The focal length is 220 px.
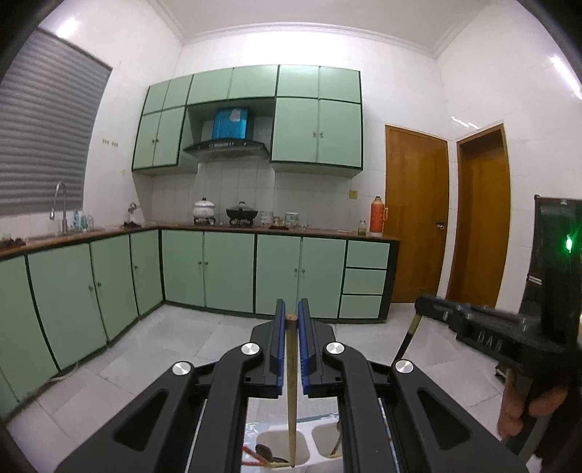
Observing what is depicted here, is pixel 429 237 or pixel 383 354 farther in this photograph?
pixel 429 237

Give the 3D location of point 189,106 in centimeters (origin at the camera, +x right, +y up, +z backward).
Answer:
(-101.4, 140.8, -173.0)

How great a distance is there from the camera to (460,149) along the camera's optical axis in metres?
1.915

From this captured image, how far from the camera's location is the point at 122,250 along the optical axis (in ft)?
4.271

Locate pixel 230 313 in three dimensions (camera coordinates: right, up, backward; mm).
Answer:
(-549, -601, -1925)

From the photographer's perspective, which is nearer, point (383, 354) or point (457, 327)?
point (457, 327)

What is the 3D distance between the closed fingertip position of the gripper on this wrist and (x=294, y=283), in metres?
1.721

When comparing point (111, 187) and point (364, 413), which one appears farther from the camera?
point (111, 187)

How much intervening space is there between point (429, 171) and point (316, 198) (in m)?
1.416

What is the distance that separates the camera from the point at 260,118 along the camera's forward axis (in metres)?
2.144

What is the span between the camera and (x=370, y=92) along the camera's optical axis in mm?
2032

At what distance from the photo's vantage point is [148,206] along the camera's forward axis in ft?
7.480

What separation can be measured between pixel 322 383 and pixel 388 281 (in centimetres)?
192.5

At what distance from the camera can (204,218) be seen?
2.014 metres

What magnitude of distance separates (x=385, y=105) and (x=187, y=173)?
244.9cm

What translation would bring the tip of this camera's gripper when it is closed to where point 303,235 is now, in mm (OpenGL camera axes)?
(100, 132, -1632)

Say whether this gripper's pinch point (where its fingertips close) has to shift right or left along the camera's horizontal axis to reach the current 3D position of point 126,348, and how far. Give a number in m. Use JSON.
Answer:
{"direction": "left", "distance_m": 1.152}

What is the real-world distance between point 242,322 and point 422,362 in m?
1.478

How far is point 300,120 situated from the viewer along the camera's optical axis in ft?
5.610

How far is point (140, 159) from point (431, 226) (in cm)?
332.8

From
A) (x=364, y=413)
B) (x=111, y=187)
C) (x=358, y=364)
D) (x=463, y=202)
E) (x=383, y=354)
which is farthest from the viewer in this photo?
(x=463, y=202)

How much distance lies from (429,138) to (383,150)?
69.0cm

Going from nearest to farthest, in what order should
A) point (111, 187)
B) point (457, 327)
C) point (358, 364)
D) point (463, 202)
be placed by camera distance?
point (358, 364) < point (457, 327) < point (111, 187) < point (463, 202)

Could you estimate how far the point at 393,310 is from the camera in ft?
7.114

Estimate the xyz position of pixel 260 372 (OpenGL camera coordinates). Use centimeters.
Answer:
(-1.1, -4.5, -7.1)

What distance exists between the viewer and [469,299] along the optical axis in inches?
77.43

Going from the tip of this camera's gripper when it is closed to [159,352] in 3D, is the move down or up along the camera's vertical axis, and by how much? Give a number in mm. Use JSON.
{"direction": "down", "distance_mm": 675}
